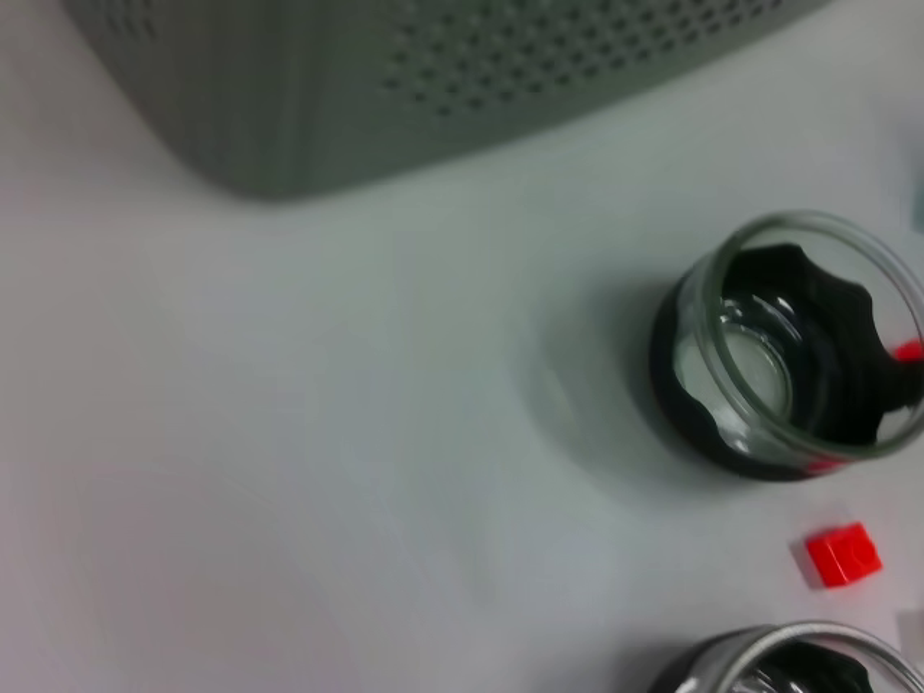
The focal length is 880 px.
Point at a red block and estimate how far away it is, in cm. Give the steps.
Pixel: (845, 556)
Edge pixels: (817, 567), (870, 542)
Apparent span = sqrt((870 - 817)**2 + (567 - 542)**2) = 59 px
Actual span ~ 1.8 cm
Distance = focal length * actual span / apparent span = 880 * 1.8 / 59 = 26.8 cm
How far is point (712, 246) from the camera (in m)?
0.31
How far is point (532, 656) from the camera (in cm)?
24.6
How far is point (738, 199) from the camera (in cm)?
32.4
